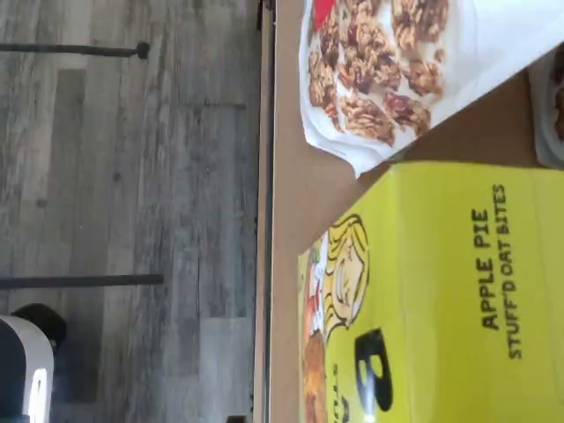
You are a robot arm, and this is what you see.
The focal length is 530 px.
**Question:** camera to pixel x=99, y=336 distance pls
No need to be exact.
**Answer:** about 37 inches

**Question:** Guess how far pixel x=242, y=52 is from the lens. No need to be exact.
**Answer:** about 43 inches

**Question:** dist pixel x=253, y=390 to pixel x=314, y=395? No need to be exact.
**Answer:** about 31 inches

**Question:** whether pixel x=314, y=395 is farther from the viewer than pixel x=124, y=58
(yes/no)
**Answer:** no

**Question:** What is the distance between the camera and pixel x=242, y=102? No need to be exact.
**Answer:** about 42 inches

